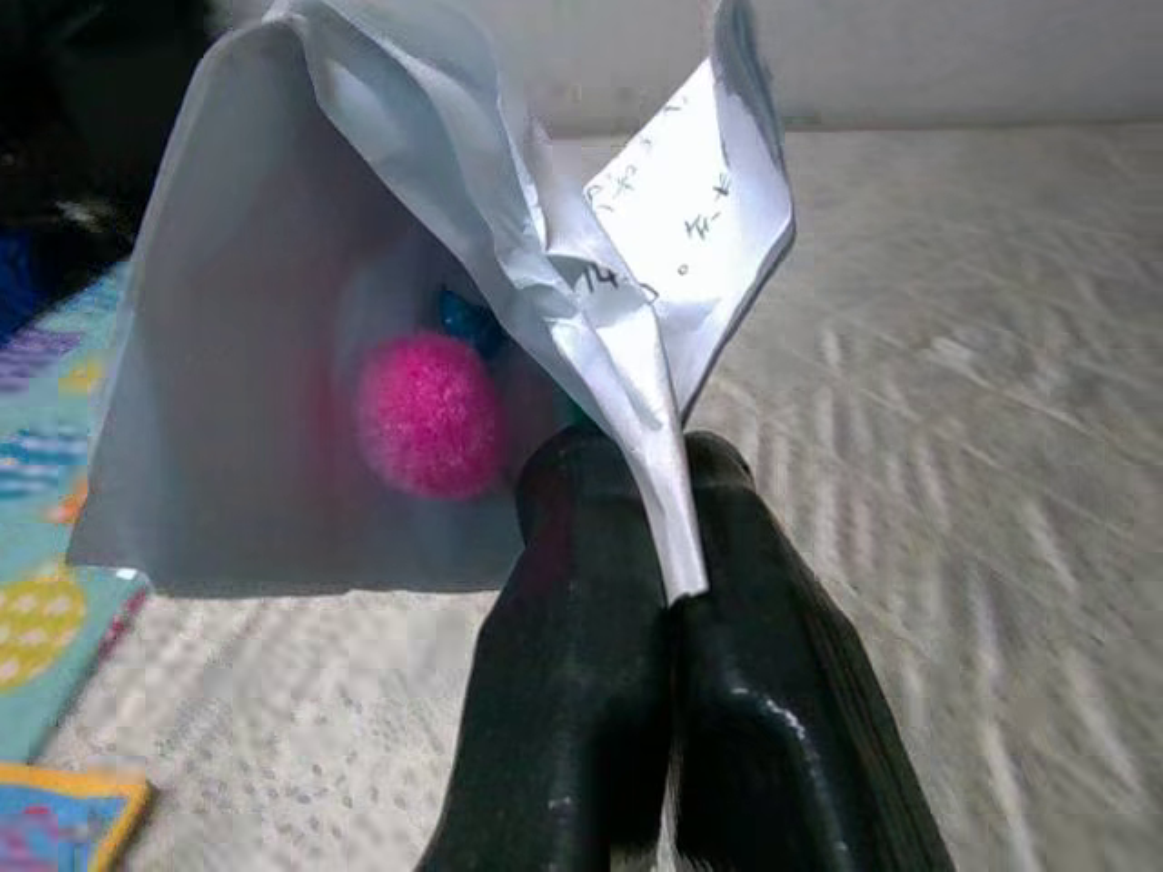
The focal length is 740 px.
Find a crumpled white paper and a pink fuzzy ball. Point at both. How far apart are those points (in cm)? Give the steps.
Crumpled white paper: pixel (544, 271), depth ≈ 8.5 cm
Pink fuzzy ball: pixel (427, 413), depth ≈ 9.7 cm
Difference in the image plane ≈ 2.3 cm
Depth difference = 9.7 − 8.5 = 1.2 cm
Total distance = √(difference in the image plane² + depth difference²) = √(2.3² + 1.2²) = 2.6 cm
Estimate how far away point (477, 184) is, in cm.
8.5
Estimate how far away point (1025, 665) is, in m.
0.450
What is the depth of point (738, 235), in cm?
11.0
